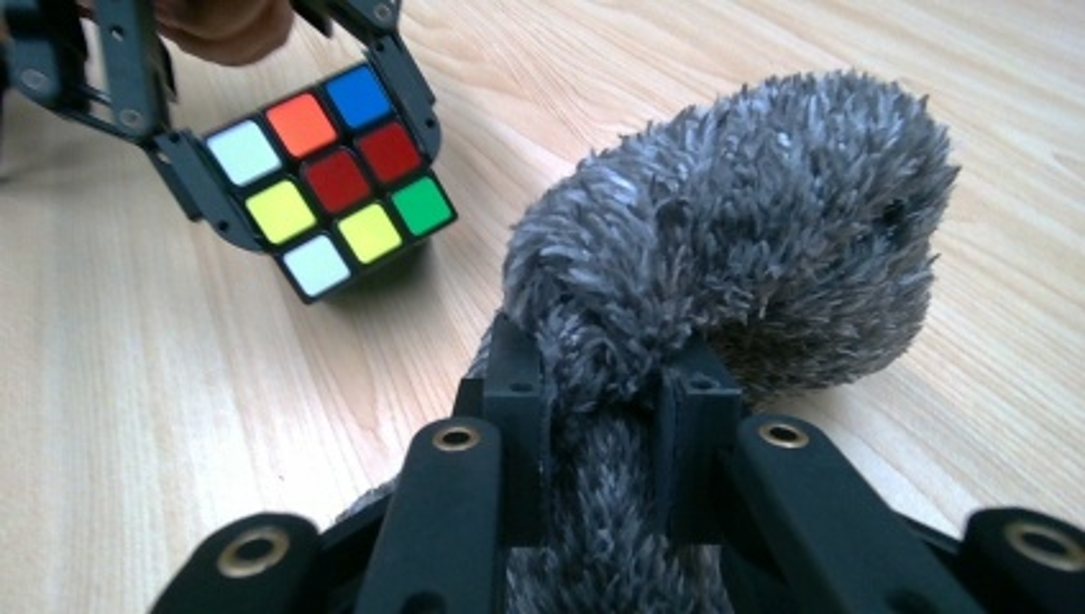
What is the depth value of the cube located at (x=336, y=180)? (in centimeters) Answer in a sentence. The cube located at (x=336, y=180) has a depth from the camera of 16.7 cm.
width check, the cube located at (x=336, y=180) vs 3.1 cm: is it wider yes
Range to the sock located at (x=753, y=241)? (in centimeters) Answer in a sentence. The sock located at (x=753, y=241) has a depth from the camera of 8.0 cm.
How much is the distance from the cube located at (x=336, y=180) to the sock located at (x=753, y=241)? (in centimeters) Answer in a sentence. distance from the cube located at (x=336, y=180) to the sock located at (x=753, y=241) is roughly 13.1 cm
